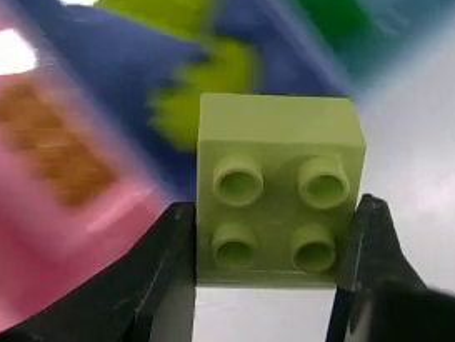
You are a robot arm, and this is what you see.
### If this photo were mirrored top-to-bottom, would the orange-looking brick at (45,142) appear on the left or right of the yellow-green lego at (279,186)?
Left.

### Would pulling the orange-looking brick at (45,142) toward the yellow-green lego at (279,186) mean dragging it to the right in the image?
Yes.

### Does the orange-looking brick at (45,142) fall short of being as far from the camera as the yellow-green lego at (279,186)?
No.

